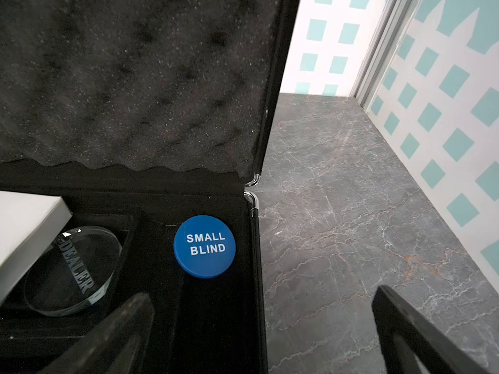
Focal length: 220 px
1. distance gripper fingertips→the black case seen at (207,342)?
Around 66 mm, I'd say.
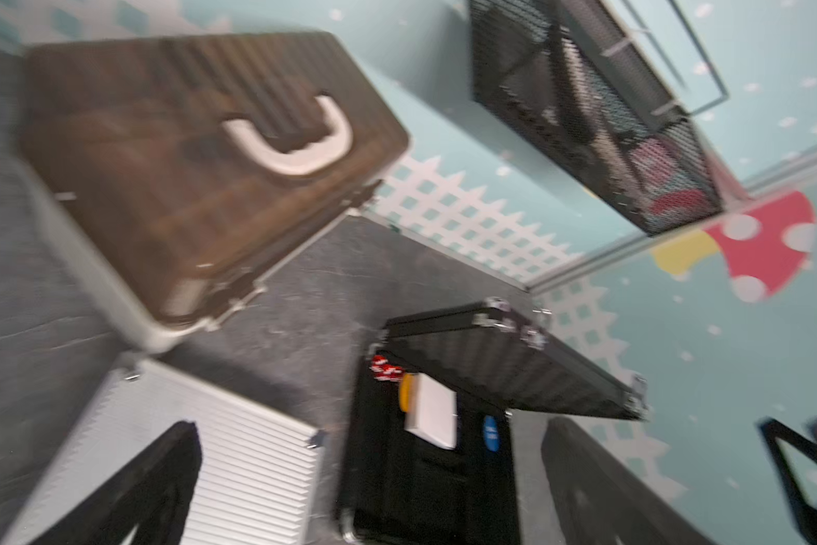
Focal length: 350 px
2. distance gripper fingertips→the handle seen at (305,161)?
Around 241 mm, I'd say.
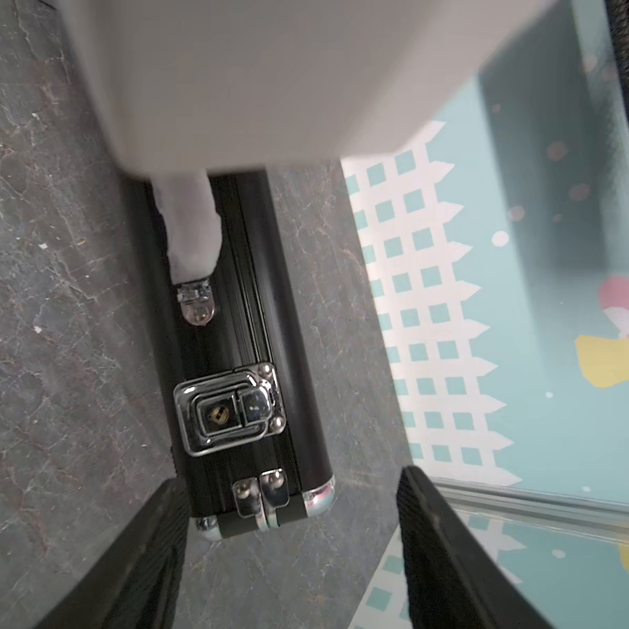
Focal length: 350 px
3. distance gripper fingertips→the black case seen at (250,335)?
Around 67 mm, I'd say.
